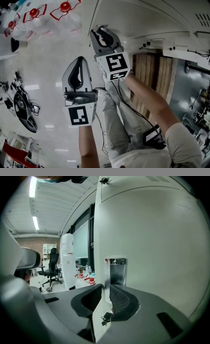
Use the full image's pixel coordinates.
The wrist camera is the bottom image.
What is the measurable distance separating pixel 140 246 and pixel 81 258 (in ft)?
6.12

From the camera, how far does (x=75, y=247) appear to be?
1.90 m

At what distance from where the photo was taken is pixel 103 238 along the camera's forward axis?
0.365 ft

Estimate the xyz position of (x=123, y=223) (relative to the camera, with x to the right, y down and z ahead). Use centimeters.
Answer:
(3.8, -7.8, 8.9)

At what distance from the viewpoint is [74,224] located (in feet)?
6.61

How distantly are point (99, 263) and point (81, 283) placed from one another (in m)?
0.73

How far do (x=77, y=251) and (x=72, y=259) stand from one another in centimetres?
99.3

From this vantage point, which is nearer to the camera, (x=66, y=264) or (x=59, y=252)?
(x=66, y=264)

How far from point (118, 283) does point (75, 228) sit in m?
2.81

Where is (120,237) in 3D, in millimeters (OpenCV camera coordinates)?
(30, -47, 96)

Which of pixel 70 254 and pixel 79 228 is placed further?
pixel 79 228

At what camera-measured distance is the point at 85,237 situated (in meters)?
1.42

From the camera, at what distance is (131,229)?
0.08 meters

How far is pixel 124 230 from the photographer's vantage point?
0.09 meters

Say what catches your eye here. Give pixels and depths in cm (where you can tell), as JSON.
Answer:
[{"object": "recessed handle", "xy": [116, 270], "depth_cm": 9.7}, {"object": "open locker door", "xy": [147, 235]}]

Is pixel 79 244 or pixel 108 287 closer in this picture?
pixel 108 287

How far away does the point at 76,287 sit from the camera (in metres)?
0.70

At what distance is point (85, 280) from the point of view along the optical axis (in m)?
0.62
